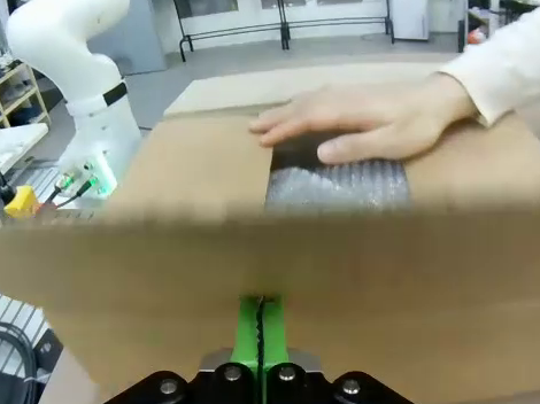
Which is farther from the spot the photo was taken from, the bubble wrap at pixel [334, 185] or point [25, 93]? Point [25, 93].
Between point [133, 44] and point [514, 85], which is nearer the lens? Point [514, 85].
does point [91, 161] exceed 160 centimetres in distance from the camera Nope.
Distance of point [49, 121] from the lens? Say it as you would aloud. Three hundred twenty-two centimetres.
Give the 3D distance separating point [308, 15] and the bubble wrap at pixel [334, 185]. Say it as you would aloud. Three hundred eighty-seven centimetres.
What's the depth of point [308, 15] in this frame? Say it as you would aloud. Three hundred seventy centimetres.
